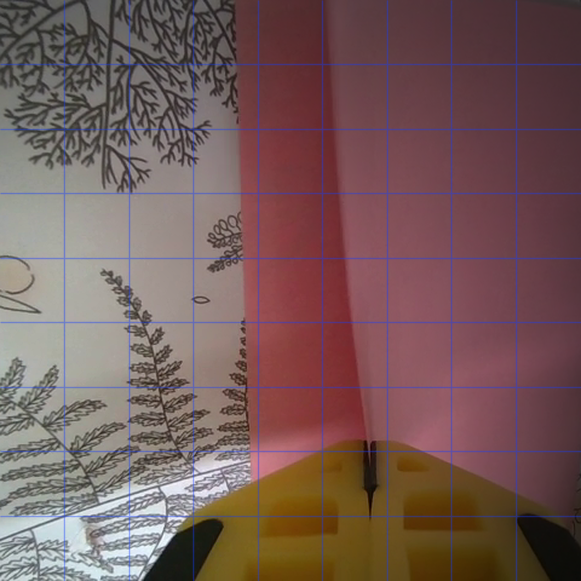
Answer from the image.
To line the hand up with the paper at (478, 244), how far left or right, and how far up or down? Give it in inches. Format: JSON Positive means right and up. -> {"right_in": 1.0, "up_in": 1.3}
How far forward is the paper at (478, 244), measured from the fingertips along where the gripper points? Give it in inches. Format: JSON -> {"estimate_in": 1.5}
